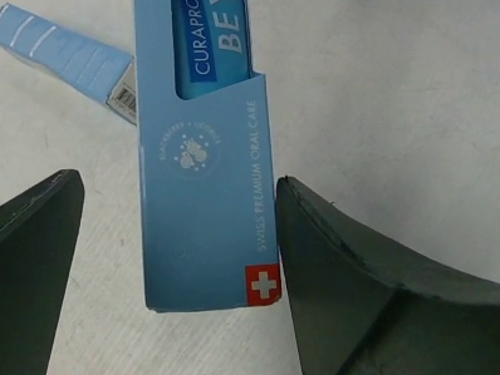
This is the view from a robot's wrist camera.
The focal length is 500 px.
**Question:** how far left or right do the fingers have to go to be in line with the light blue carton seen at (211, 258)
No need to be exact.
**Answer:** Right by 1 centimeter

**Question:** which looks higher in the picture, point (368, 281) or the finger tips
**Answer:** The finger tips

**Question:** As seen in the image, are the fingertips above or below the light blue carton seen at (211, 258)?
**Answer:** Above

